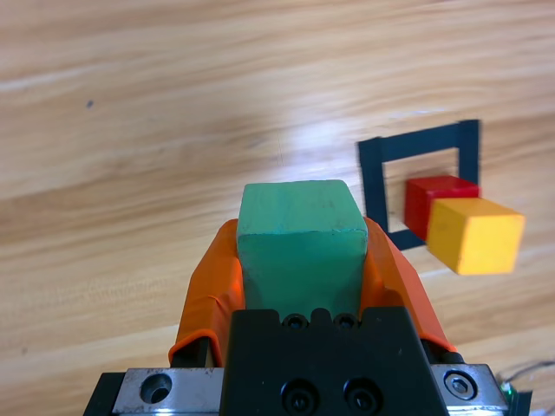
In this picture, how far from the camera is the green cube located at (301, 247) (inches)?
about 4.4 in

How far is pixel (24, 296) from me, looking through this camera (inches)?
about 11.2 in

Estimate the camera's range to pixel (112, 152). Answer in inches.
about 10.0 in

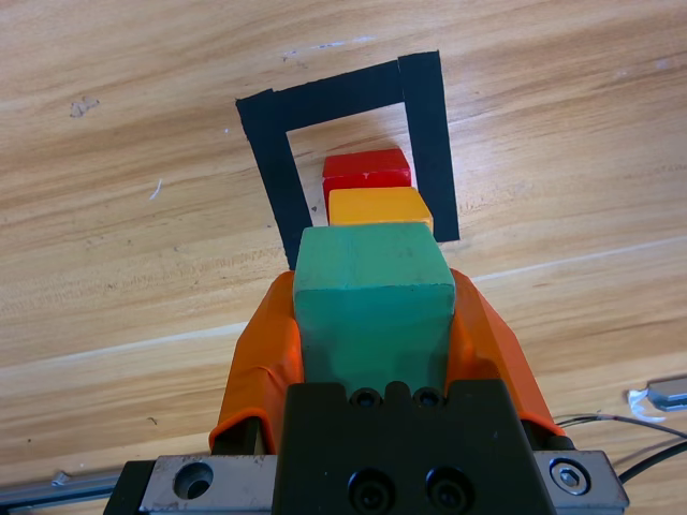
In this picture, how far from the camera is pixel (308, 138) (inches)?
about 8.7 in

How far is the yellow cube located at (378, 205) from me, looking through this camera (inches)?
about 6.4 in

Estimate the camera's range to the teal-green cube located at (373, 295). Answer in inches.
about 4.4 in

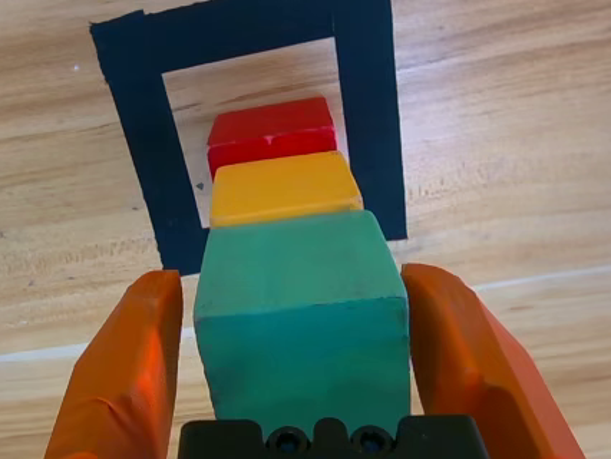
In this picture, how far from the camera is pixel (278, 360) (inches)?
about 4.5 in

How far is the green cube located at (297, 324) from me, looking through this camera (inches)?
about 4.4 in

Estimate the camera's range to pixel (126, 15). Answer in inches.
about 7.6 in

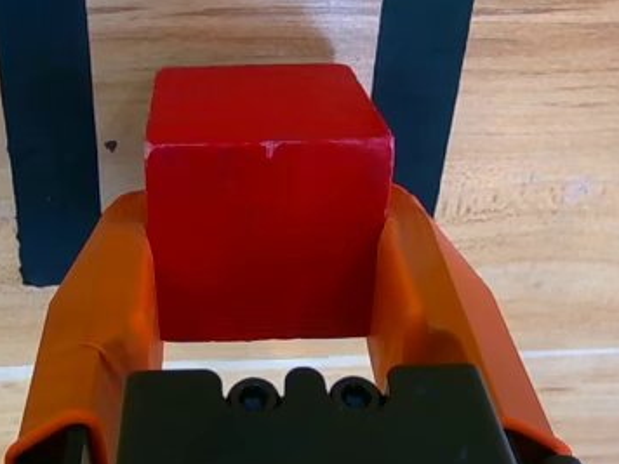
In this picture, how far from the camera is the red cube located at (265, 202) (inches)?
about 4.3 in

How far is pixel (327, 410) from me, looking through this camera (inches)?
about 3.1 in

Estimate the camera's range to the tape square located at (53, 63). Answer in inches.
about 5.4 in

